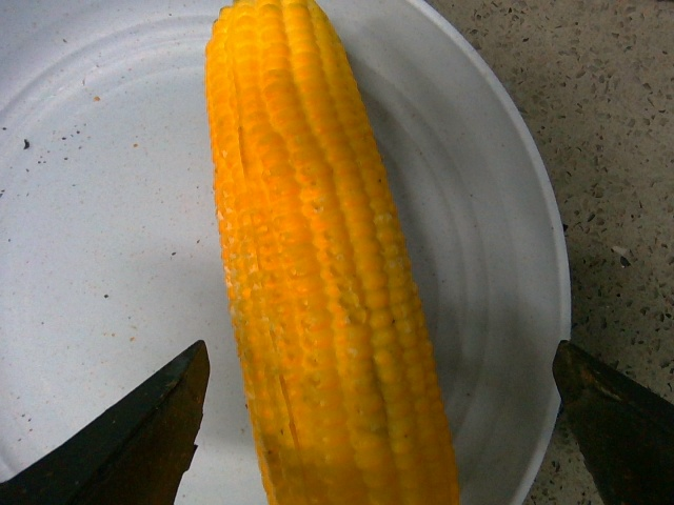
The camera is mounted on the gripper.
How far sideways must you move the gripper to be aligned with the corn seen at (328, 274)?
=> Approximately 10 millimetres to the left.
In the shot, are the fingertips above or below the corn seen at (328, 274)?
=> The fingertips appear below the corn seen at (328, 274) in the shot.
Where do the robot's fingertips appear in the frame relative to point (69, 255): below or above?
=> The robot's fingertips appear below point (69, 255) in the frame.
